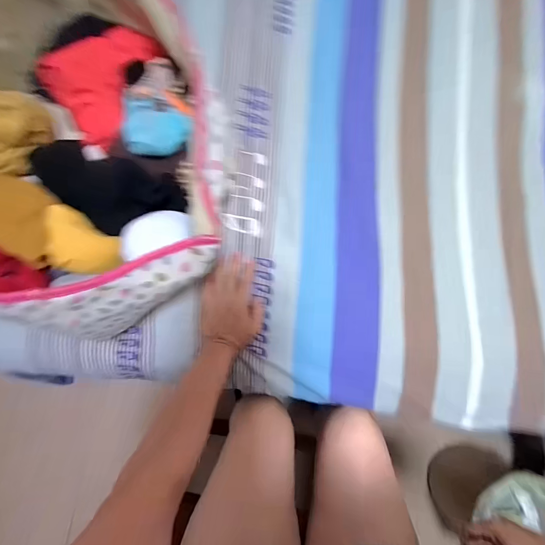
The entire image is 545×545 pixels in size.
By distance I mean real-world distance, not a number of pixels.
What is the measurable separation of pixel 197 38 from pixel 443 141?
19.30 inches

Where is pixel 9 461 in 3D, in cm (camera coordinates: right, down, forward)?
(-91.2, 65.5, 106.8)

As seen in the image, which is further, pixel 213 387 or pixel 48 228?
pixel 213 387

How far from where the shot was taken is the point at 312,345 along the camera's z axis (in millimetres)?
480

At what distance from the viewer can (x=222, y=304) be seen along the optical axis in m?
0.477

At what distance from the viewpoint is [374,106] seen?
55.9 centimetres

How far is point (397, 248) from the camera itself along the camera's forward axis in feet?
1.690

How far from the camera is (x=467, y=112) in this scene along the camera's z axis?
574 mm

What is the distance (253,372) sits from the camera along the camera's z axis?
0.488m

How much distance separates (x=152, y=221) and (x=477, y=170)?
0.568 meters

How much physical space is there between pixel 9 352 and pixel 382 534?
0.607 metres

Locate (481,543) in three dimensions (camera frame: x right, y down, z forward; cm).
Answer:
(28.5, 37.0, 42.0)

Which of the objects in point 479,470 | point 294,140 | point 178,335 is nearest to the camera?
point 178,335

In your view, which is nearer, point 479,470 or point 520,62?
point 520,62

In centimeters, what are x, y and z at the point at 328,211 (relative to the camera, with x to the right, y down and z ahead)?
(9.3, -10.2, 51.0)

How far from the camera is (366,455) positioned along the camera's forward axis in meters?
0.491

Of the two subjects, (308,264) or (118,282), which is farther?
(308,264)

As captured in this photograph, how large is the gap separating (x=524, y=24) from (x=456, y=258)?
0.492 m

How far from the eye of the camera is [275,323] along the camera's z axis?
48.5cm

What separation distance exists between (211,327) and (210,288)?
6.0 cm

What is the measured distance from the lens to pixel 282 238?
0.498 metres

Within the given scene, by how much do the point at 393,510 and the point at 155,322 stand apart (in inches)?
18.44

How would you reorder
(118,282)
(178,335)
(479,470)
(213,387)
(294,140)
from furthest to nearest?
1. (479,470)
2. (294,140)
3. (178,335)
4. (213,387)
5. (118,282)
